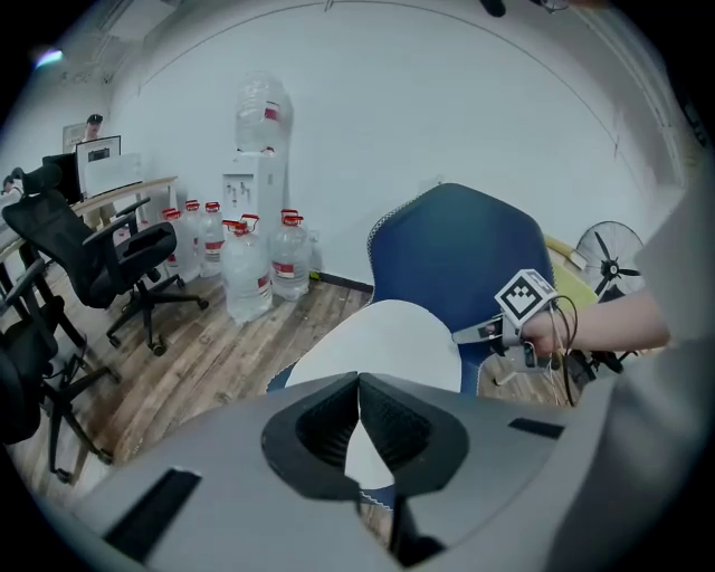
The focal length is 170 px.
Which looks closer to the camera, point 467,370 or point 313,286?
point 467,370

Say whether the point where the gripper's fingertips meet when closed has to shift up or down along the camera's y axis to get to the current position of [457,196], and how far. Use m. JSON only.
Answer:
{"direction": "up", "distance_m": 0.280}

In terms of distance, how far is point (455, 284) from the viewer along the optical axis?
39.5 centimetres

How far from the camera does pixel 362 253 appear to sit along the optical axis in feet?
4.08

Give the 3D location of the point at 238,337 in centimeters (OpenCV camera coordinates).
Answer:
(-67.2, 28.8, 82.9)

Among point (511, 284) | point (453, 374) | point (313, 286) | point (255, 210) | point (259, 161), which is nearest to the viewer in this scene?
point (511, 284)

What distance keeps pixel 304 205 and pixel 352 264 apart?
1.869ft

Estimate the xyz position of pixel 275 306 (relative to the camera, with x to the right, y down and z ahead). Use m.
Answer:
(-0.555, 0.131, 1.088)

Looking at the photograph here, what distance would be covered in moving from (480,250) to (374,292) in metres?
0.32

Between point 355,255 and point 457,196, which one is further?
point 355,255

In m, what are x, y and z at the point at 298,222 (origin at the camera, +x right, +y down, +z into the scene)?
(-0.359, -0.402, 0.984)

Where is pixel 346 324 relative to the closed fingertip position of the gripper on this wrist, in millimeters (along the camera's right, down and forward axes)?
(-32, 39, 302)

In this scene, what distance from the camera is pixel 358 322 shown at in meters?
0.42

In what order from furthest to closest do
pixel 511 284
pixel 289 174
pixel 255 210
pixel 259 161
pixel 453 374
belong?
pixel 289 174, pixel 255 210, pixel 259 161, pixel 453 374, pixel 511 284

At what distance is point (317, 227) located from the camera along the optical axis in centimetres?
119.6

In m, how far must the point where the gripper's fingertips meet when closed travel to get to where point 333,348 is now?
0.27

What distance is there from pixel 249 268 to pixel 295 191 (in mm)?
668

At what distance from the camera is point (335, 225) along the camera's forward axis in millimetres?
1168

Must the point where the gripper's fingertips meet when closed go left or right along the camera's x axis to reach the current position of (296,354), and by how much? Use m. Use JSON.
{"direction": "left", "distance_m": 0.330}

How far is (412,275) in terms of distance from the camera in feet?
1.43

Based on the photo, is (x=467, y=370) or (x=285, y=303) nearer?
(x=467, y=370)

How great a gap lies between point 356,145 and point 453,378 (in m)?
1.24

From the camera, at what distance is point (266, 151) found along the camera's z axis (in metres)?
0.81

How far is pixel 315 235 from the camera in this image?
1231mm

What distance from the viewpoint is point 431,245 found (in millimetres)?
393

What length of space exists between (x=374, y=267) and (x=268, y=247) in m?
0.88

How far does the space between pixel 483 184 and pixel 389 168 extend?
632 millimetres
